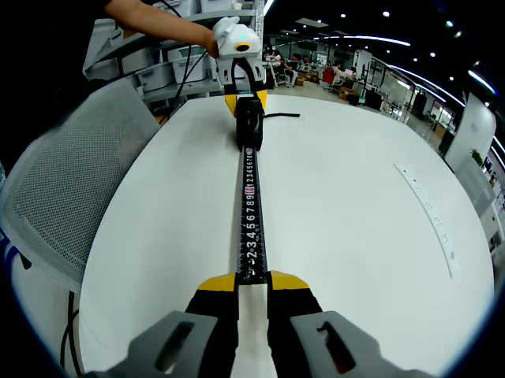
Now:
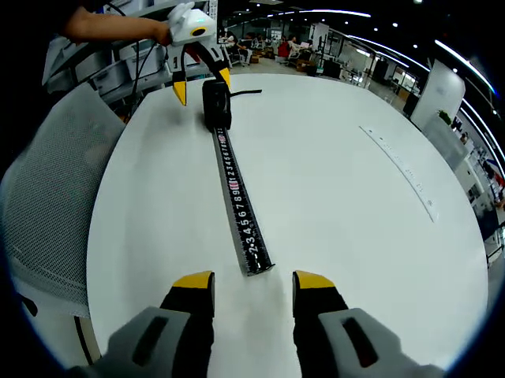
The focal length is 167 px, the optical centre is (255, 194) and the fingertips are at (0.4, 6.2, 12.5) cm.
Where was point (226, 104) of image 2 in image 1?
[258, 123]
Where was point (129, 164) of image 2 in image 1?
[155, 165]
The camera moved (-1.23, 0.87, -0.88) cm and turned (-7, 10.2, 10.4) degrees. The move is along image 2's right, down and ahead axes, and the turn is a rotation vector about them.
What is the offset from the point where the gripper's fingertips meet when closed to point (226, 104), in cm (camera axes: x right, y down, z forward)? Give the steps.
Same point in image 1: (258, 123)
Lens distortion: too large to triangulate
Depth ≈ 24.3 cm
Right of the camera ≈ -4.8 cm
Down from the camera ≈ -14.9 cm
Offset = (right, down, depth) - fingertips = (-4.8, -14.9, 24.3) - (0.4, 6.2, 12.5) = (-5.2, -21.1, 11.8) cm
Between the fingers? no
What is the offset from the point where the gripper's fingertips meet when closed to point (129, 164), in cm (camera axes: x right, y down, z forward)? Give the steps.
Same point in image 1: (155, 165)
Lens distortion: too large to triangulate
Depth ≈ 22.2 cm
Right of the camera ≈ -21.7 cm
Down from the camera ≈ -5.2 cm
Offset = (right, down, depth) - fingertips = (-21.7, -5.2, 22.2) - (0.4, 6.2, 12.5) = (-22.1, -11.4, 9.7) cm
Between the fingers? no
